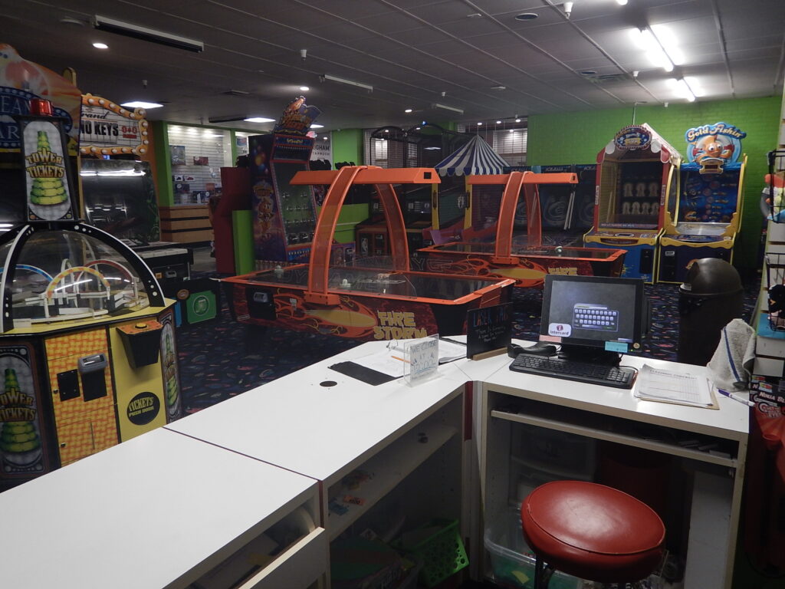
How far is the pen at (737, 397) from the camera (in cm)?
188.4
